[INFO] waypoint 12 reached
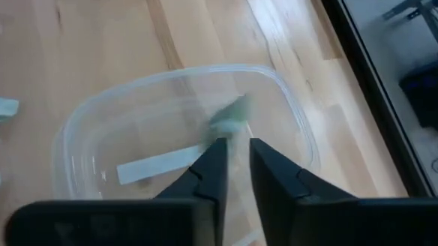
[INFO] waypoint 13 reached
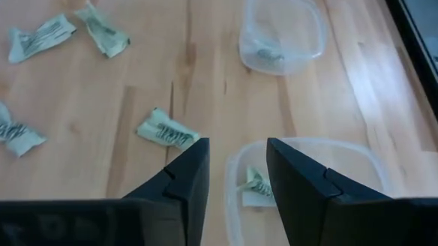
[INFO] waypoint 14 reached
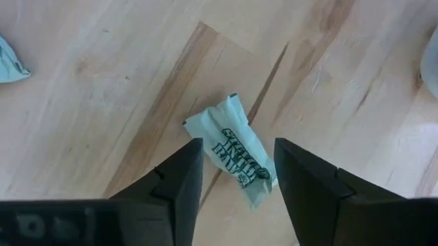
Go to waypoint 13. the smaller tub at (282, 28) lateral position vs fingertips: right 2.8 inches
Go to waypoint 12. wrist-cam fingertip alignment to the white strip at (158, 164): left 2.0 inches / down 1.3 inches
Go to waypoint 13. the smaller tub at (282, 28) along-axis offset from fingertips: 9.6 inches
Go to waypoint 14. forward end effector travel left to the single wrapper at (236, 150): 0.3 inches
